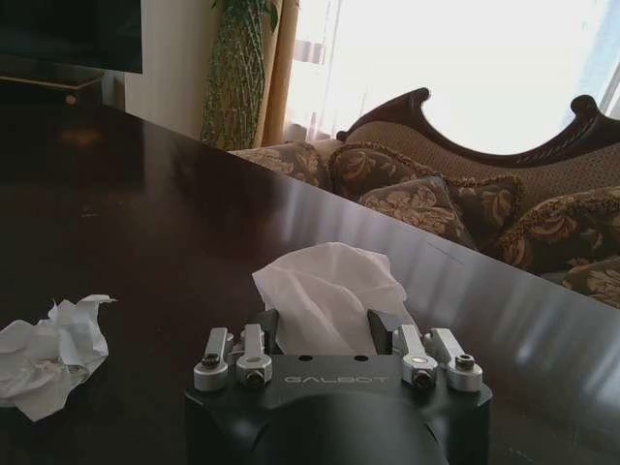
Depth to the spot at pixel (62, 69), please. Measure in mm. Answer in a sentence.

Seen from the camera, the spot at pixel (62, 69) lies at a depth of 1980 mm.

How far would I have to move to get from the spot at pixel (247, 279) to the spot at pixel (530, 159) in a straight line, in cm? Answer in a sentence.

A straight line from the spot at pixel (247, 279) to the spot at pixel (530, 159) would be 139 cm long.

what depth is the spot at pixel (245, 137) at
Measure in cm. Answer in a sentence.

Looking through the camera, the spot at pixel (245, 137) is about 199 cm away.

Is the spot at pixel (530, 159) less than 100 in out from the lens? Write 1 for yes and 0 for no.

1

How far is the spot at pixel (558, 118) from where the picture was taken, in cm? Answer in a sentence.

In camera coordinates, the spot at pixel (558, 118) has a depth of 170 cm.

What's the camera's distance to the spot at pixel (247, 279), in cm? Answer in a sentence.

The z-distance from the camera to the spot at pixel (247, 279) is 26 cm.

